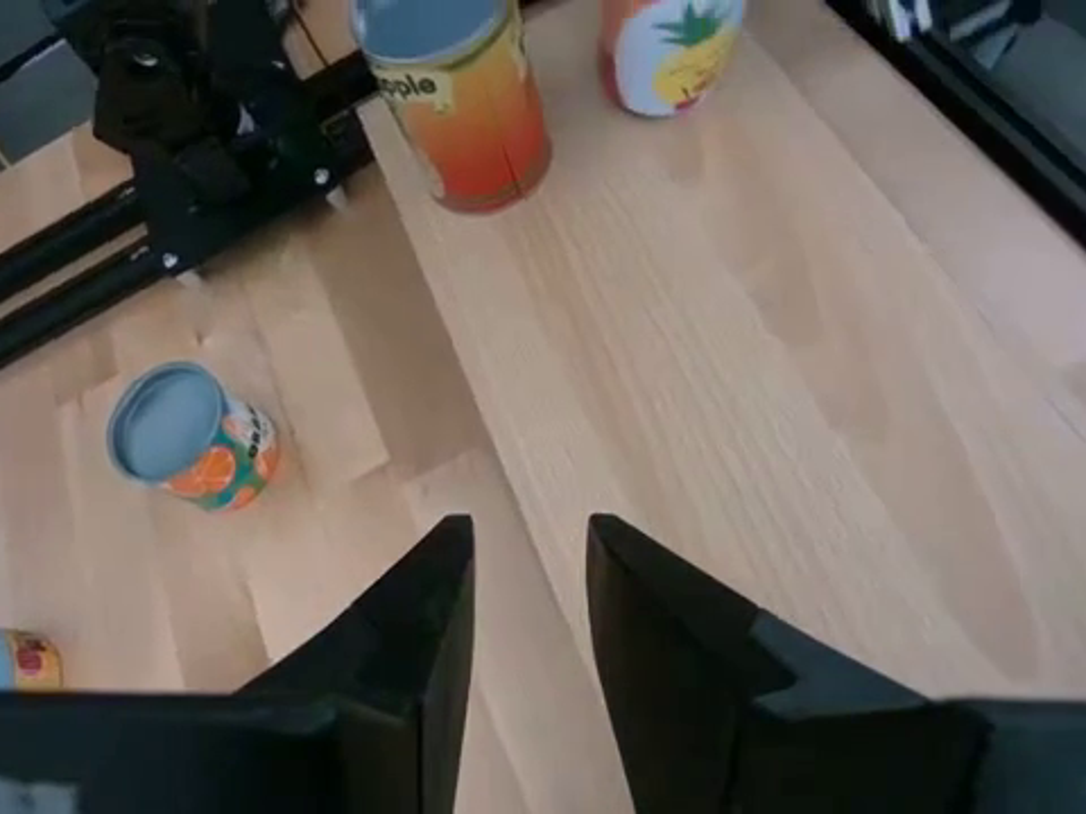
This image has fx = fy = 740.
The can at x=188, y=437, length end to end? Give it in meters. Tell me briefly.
End to end, the can at x=188, y=437 spans about 0.083 m.
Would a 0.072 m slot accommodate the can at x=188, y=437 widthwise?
Yes.
